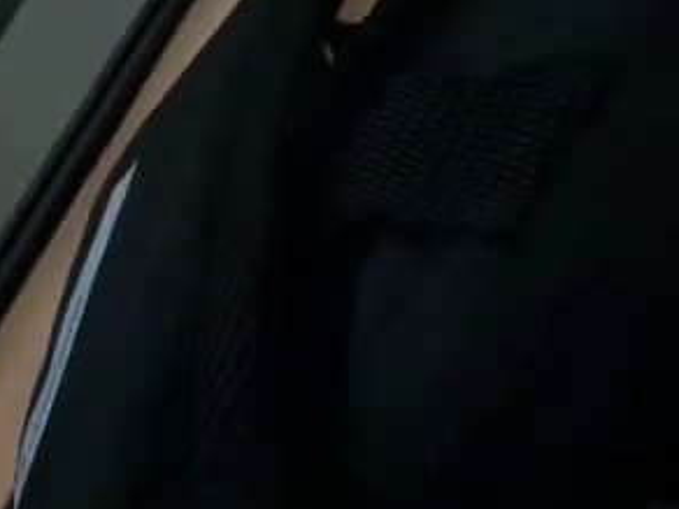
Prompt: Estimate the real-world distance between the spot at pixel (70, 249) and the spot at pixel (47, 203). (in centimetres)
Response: Around 3.1 centimetres, point to point.

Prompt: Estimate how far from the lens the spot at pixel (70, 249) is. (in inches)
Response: Approximately 17.0 inches.

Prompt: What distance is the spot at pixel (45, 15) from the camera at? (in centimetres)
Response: 165.3 centimetres or so.

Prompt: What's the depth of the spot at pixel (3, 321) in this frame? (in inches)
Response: It's about 16.7 inches away.

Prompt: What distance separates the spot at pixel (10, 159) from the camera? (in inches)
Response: About 59.6 inches.

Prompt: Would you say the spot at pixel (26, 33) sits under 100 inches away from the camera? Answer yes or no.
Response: yes

